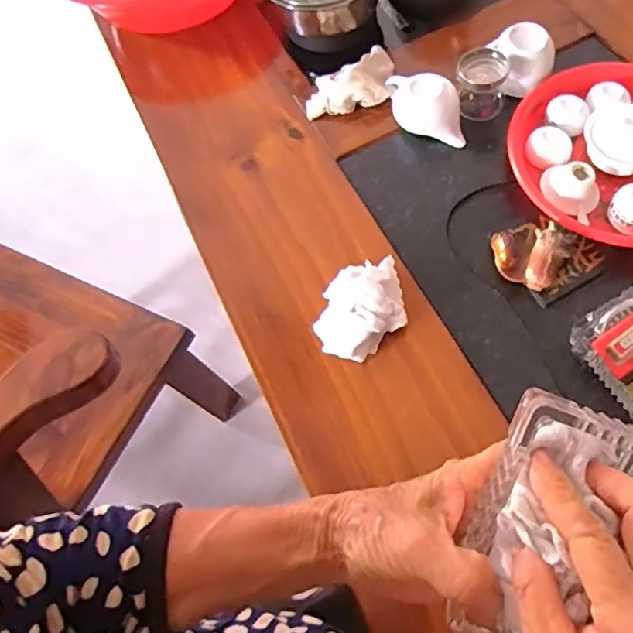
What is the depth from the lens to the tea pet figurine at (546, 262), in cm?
61.3
